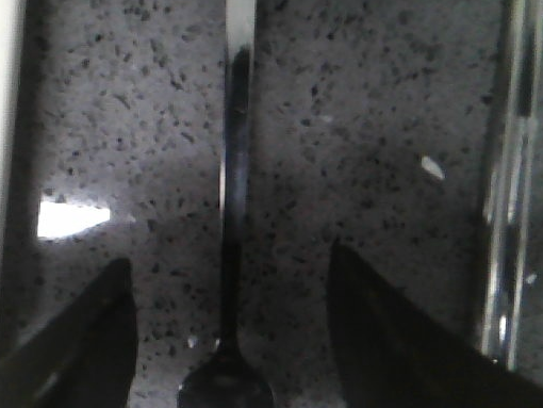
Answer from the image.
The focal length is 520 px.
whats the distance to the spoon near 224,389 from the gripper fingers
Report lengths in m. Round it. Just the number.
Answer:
0.03
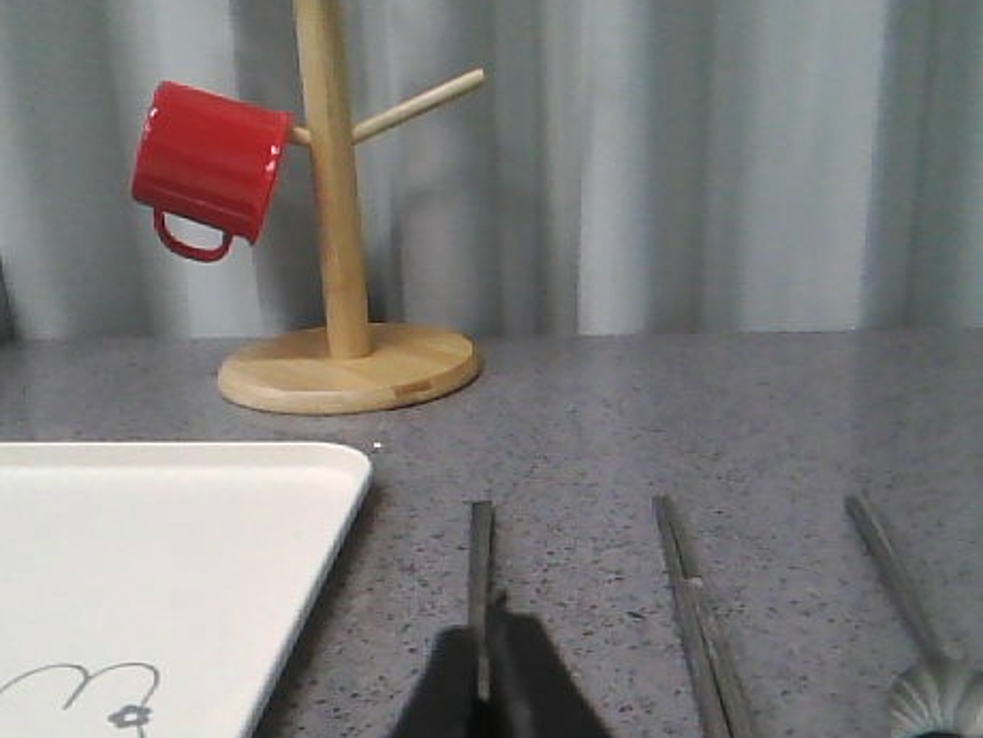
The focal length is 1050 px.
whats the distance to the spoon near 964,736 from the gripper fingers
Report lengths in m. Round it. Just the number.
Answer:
0.21
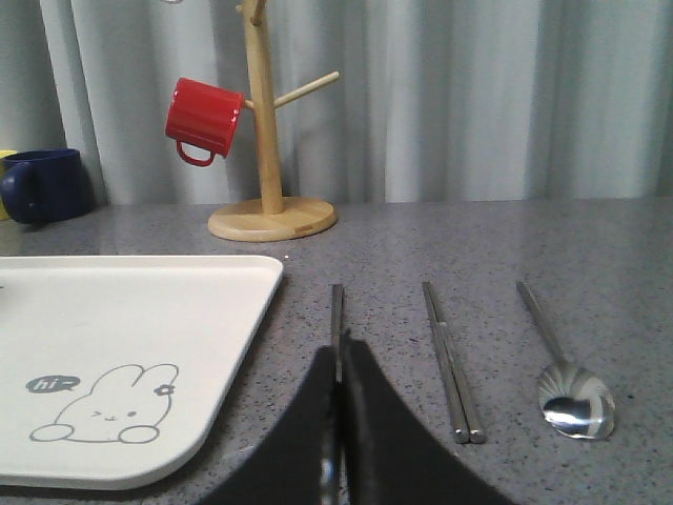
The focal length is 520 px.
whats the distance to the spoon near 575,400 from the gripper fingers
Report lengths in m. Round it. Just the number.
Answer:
0.21
